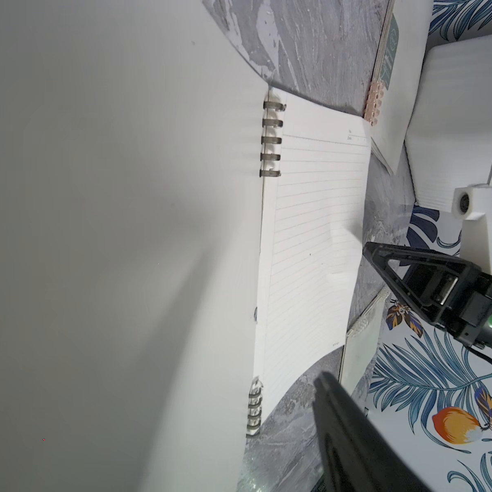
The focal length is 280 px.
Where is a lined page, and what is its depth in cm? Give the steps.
Position in the image: (313, 200)
Edges: (300, 375), (322, 106)
Size in pixels = √((322 - 300)² + (375 - 106)²) = 270 px
Actual size ≈ 26.0 cm
Distance = focal length × actual size / size in pixels = 280 × 26.0 / 270 = 27.0 cm
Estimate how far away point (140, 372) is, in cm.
14.3
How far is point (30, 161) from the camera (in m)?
0.091
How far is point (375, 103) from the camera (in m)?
0.304
